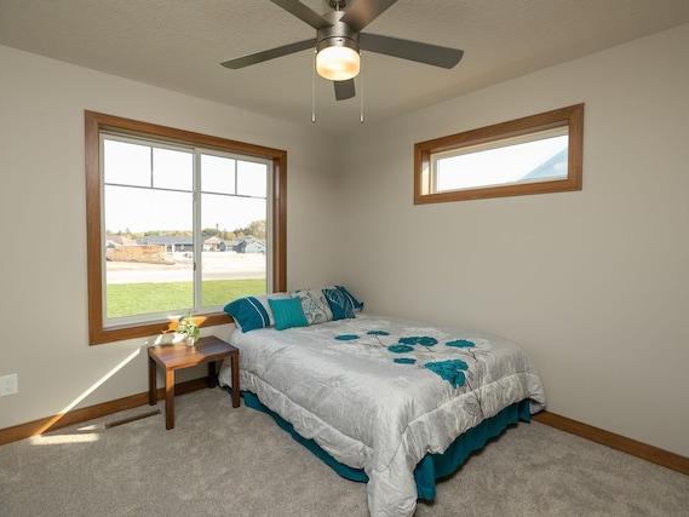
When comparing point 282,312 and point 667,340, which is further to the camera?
point 282,312

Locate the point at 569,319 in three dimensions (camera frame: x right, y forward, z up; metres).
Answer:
(1.59, 2.61, -0.43)

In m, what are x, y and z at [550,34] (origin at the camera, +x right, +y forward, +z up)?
(1.24, 2.23, 1.35)

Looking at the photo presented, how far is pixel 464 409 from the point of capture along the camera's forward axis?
2065 mm

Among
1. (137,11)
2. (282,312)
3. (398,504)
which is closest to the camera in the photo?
(398,504)

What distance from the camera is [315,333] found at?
118 inches

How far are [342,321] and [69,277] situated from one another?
2182 millimetres

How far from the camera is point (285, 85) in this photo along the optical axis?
9.65ft

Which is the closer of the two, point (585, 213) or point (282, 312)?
point (585, 213)

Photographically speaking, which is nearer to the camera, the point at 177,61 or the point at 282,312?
the point at 177,61

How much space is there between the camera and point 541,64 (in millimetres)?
2615

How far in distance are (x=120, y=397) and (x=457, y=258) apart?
297cm

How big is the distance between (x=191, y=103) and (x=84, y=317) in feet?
6.38

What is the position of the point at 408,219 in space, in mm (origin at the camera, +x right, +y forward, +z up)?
(632, 3621, 383)

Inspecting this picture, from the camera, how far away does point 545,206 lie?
271 centimetres

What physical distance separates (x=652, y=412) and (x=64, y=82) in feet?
14.6

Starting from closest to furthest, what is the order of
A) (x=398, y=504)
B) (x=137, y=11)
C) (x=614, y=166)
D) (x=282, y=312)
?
1. (x=398, y=504)
2. (x=137, y=11)
3. (x=614, y=166)
4. (x=282, y=312)

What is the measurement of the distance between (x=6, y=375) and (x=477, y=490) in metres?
3.00

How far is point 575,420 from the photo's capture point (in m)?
2.59

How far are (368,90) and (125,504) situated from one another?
3181mm

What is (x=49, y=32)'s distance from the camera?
2194 millimetres

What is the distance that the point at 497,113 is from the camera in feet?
9.65

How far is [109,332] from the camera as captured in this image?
9.13 feet
